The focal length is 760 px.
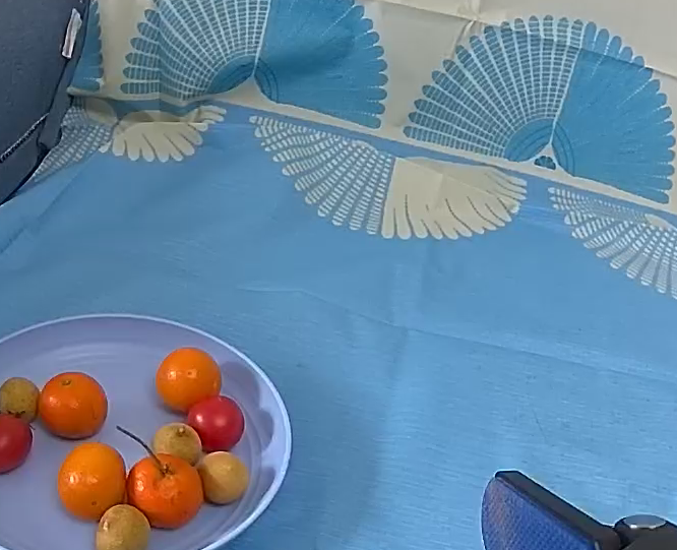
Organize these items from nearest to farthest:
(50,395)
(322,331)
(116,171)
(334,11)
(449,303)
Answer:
(50,395), (322,331), (449,303), (116,171), (334,11)

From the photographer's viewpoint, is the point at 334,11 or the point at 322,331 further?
the point at 334,11

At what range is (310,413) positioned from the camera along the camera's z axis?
0.452 meters

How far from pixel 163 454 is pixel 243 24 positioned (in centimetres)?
46.9

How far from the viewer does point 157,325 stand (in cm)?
46.3

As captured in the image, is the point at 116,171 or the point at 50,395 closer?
the point at 50,395

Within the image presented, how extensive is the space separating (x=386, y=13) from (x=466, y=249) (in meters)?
0.243

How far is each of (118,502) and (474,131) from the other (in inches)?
20.19

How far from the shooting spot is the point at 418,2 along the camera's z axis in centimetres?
68.8

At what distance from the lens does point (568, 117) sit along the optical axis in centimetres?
71.1

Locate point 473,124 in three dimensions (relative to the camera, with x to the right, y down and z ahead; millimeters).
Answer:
(132, -145, 724)

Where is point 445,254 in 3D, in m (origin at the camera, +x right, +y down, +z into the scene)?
(0.087, -0.016, 0.612)

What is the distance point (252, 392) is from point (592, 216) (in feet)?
1.331

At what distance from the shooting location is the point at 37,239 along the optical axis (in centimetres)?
55.6

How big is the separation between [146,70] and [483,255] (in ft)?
1.207

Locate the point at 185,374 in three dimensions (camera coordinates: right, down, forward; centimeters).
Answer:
(-8.5, 5.6, 41.8)

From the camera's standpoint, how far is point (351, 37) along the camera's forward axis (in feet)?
2.309

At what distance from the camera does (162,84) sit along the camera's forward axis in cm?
71.8

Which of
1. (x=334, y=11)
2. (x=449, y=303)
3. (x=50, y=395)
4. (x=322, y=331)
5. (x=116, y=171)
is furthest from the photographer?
(x=334, y=11)

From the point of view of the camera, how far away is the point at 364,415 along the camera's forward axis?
457 mm

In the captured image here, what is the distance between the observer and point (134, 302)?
0.514 metres

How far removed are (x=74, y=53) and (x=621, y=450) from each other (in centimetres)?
60.9

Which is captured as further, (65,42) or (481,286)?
(65,42)
